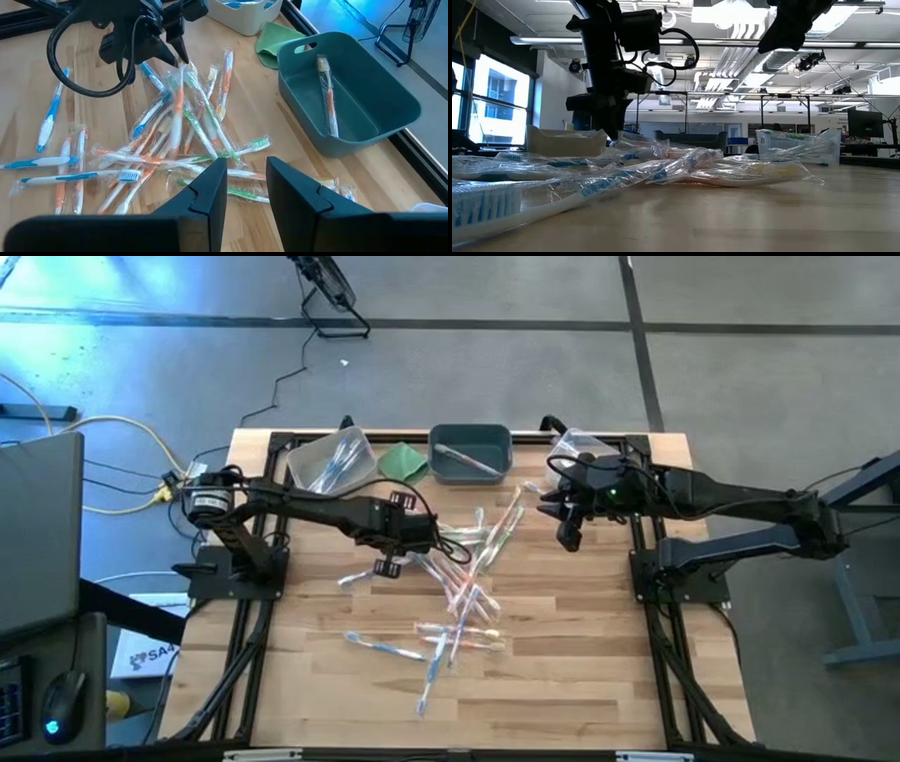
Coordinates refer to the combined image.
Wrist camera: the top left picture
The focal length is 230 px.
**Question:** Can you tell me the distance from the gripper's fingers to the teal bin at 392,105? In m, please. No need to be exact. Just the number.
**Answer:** 0.34

